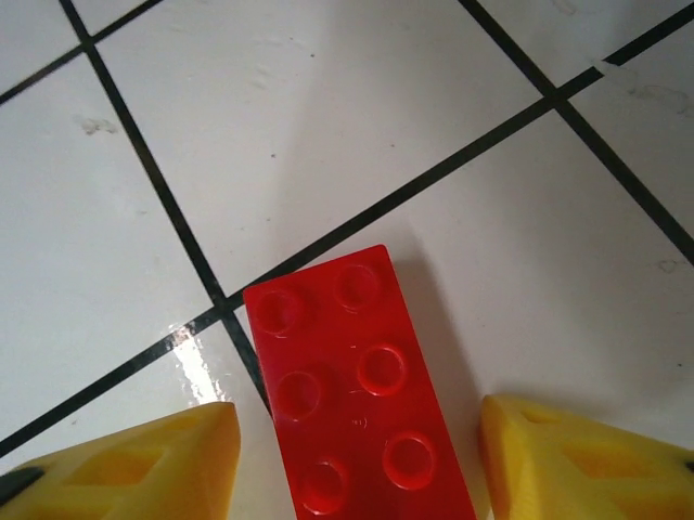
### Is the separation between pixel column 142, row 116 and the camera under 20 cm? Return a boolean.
True

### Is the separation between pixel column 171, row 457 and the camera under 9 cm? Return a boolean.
True

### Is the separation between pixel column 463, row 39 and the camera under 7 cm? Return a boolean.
False

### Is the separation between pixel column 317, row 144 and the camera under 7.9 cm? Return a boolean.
False

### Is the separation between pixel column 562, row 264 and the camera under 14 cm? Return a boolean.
True

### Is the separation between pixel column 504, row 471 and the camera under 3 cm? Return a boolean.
False

